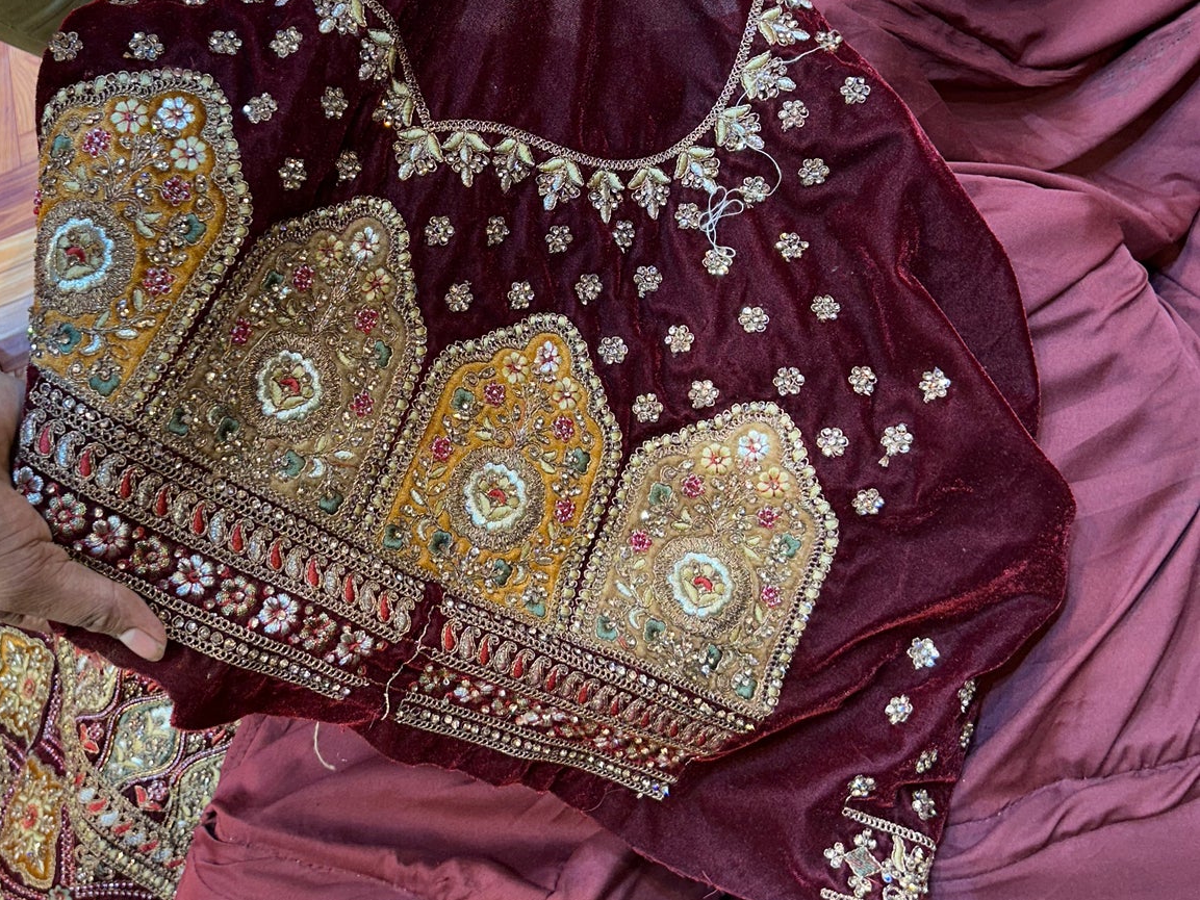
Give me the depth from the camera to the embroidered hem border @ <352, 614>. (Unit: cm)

68.6cm

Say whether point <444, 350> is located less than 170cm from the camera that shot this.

yes

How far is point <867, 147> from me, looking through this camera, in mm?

706mm

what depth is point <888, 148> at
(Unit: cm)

70.5cm

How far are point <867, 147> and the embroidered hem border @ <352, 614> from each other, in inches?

10.8in

